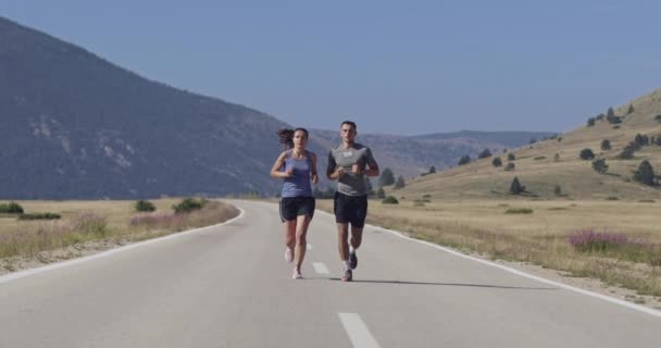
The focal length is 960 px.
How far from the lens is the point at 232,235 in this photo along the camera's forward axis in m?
27.8

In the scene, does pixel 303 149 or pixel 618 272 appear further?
pixel 618 272

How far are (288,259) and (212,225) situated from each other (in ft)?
76.4

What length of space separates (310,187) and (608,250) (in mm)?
12846

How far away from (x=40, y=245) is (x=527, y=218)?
135 feet

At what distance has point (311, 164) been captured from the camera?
1334 centimetres

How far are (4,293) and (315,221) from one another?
3190 centimetres

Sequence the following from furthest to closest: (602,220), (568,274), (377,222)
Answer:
(602,220)
(377,222)
(568,274)

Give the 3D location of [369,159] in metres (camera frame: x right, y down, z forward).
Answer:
(0.53, -0.20, 13.21)

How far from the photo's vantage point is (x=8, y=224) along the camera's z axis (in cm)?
4247

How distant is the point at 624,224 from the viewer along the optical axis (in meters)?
45.2

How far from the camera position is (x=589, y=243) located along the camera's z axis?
2470cm

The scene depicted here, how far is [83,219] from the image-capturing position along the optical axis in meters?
27.5

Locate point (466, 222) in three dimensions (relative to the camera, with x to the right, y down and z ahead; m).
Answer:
(6.79, 2.41, 48.03)

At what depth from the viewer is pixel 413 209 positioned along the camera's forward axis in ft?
257

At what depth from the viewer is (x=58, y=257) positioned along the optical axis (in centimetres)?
1709

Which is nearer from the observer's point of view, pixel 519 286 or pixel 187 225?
pixel 519 286

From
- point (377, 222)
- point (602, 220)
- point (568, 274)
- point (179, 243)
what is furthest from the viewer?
point (602, 220)

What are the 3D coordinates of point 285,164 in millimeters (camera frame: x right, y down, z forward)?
(-627, -128, 13406)

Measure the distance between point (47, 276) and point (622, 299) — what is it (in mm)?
7521

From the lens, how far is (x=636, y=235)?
3484 centimetres

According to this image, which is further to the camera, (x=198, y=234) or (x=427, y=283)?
(x=198, y=234)

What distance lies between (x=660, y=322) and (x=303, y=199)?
523 centimetres
